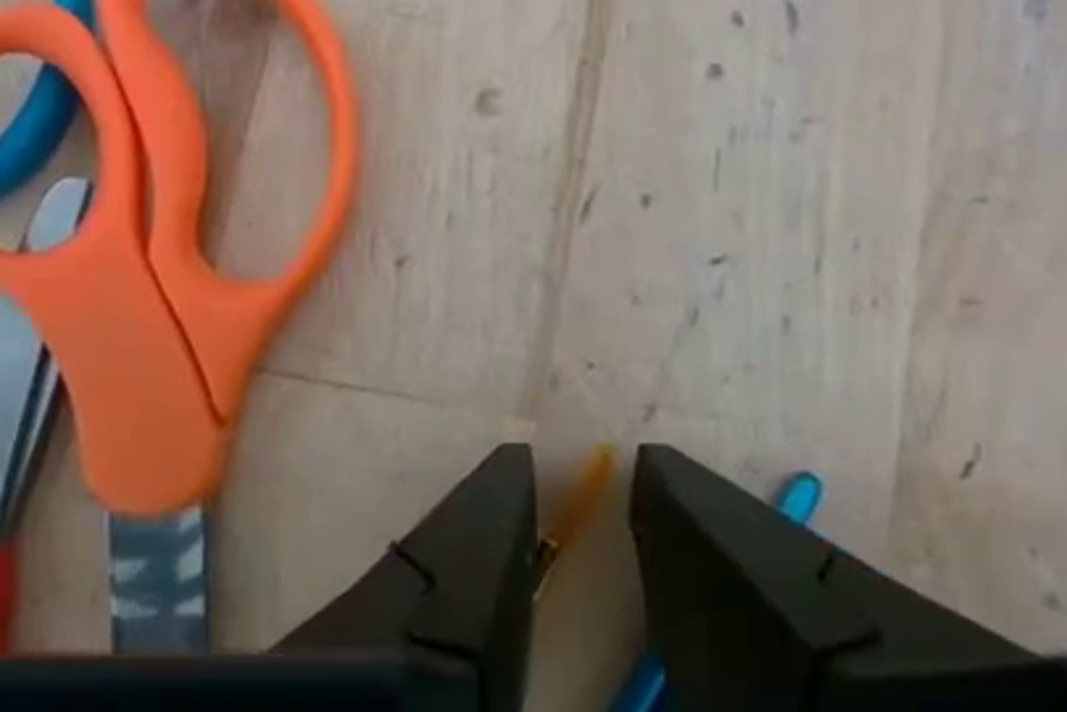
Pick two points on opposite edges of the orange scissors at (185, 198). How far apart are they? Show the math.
True size ≈ 4.6 cm
Edges: (15, 303), (354, 95)
Size in pixels = √((354 − 15)² + (303 − 95)²) = 398 px
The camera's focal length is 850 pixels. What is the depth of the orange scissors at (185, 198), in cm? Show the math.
Depth = focal length × true size / size in pixels = 850 × 4.6 / 398 = 9.8 cm
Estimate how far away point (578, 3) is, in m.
0.111
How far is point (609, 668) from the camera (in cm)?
10.3
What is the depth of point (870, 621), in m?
0.062
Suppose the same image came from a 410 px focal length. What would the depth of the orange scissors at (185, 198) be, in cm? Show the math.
Depth = focal length × true size / size in pixels = 410 × 4.6 / 398 = 4.7 cm
